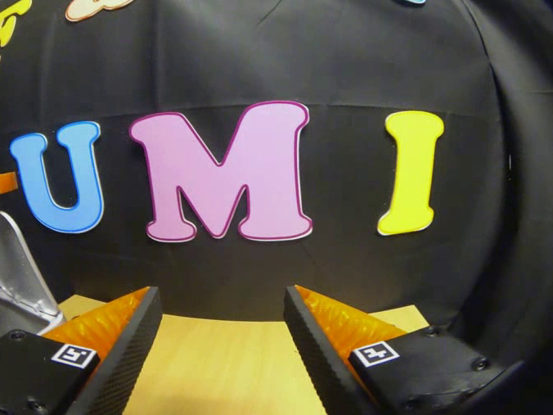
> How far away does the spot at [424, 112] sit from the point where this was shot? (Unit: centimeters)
47.7 centimeters
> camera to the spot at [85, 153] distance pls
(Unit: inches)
17.5 inches
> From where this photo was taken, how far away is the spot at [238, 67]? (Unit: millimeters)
426 millimeters
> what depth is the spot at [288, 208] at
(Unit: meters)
0.518 meters
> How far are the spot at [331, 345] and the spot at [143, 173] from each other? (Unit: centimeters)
50.4 centimeters
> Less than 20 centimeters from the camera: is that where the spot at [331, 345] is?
yes
